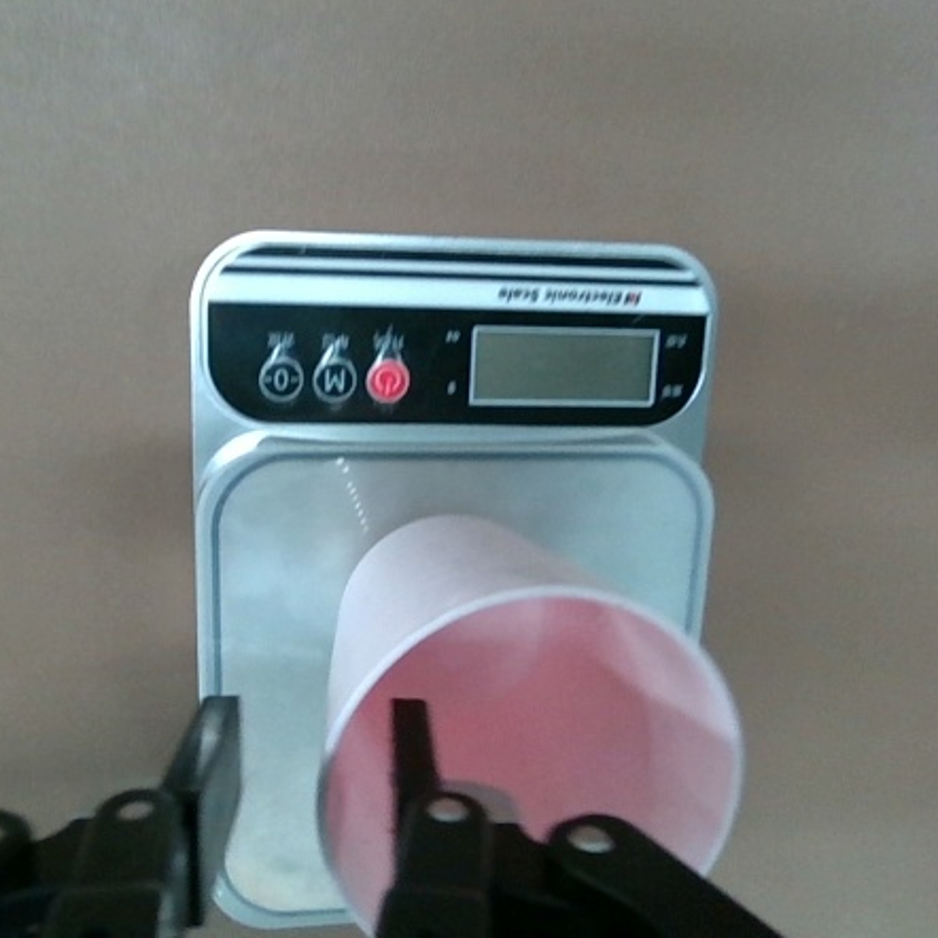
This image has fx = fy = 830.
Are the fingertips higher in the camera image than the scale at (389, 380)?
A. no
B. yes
A.
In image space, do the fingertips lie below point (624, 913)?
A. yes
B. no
B.
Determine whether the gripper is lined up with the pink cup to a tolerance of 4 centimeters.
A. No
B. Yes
A.
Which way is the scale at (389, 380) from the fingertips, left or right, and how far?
Right by 1.7 centimeters.
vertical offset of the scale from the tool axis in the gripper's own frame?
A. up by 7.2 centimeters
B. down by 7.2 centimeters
A.
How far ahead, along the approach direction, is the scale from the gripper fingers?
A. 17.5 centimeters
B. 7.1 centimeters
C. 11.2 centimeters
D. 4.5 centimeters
B.
